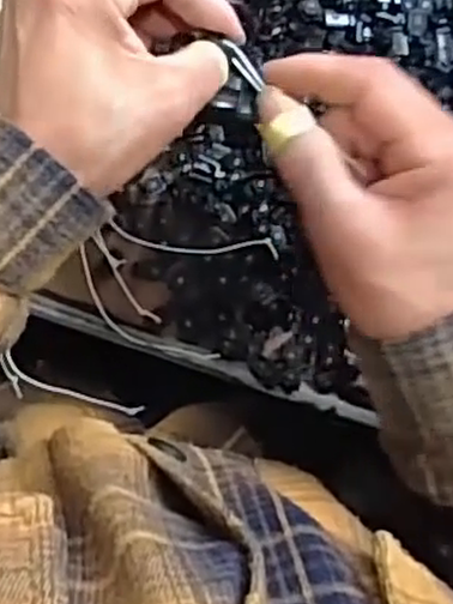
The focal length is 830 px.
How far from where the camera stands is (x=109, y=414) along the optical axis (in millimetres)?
376

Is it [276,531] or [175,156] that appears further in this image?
[175,156]

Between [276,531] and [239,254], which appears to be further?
[239,254]

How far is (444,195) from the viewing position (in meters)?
0.276

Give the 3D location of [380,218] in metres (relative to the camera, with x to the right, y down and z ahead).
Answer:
(0.050, -0.028, 0.278)

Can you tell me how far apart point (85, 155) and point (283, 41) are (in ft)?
0.497

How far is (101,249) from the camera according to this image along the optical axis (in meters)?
0.377

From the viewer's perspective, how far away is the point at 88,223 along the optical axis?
0.266m

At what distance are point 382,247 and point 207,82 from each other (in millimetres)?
81

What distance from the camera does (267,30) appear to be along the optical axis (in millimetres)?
369

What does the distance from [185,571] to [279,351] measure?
0.178 m

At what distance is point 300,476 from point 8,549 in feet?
0.468

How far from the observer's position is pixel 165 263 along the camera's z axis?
38.6 cm

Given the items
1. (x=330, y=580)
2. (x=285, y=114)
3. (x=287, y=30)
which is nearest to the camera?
(x=330, y=580)

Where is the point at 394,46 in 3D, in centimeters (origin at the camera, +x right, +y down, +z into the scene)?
(7.6, -11.6, 37.3)

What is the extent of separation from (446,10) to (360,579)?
0.251 metres

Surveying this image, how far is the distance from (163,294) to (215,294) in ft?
0.079

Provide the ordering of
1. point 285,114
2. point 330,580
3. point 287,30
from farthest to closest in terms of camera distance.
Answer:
1. point 287,30
2. point 285,114
3. point 330,580

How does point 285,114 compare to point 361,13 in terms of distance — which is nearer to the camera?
point 285,114

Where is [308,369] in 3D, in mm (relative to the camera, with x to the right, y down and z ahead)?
(37, 30, 395)

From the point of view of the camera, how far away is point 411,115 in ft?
0.903

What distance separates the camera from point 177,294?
0.388 meters

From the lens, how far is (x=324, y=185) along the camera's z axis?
0.925ft
